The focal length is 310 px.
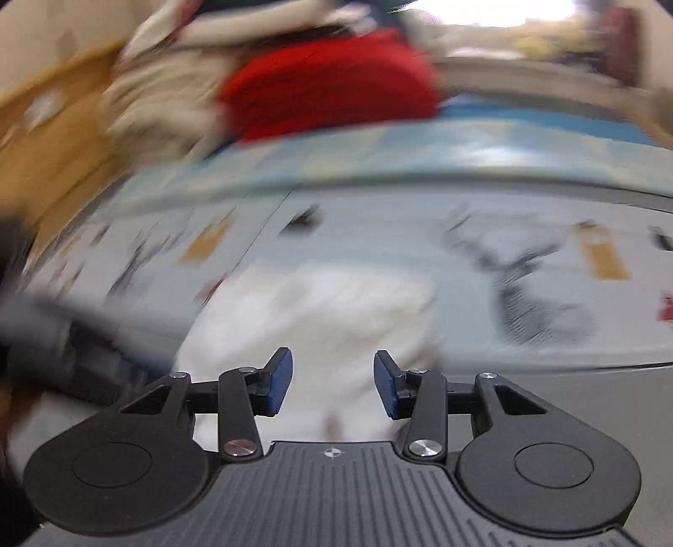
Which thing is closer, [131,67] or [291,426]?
[291,426]

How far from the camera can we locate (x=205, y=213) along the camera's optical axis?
0.559 metres

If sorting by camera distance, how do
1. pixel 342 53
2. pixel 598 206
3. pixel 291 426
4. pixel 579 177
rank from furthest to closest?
pixel 342 53 → pixel 579 177 → pixel 598 206 → pixel 291 426

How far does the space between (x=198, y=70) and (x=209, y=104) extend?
123mm

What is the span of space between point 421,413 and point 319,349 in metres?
0.168

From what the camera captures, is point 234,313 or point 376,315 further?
point 234,313

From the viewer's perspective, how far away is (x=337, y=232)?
0.426 meters

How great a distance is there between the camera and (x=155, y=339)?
349 mm

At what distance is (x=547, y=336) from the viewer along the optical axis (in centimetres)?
24.8

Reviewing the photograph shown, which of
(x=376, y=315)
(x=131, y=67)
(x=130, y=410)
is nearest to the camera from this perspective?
(x=130, y=410)

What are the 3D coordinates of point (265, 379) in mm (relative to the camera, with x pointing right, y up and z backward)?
(-22, -32, -98)

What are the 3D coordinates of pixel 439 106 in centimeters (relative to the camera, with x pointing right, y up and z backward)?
(26.0, 42.8, -65.0)

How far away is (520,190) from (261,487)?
517 millimetres

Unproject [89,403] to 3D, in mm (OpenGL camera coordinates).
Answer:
(-312, -155, -293)

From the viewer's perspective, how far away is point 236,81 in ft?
2.197

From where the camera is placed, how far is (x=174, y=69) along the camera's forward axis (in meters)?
0.712

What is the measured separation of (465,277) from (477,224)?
103mm

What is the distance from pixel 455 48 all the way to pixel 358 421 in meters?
1.252

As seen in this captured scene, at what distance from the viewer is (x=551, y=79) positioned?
0.756 m

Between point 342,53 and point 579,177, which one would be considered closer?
point 579,177

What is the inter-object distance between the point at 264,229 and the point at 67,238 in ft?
2.526

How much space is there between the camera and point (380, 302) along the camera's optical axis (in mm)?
245

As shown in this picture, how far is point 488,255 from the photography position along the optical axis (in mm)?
340
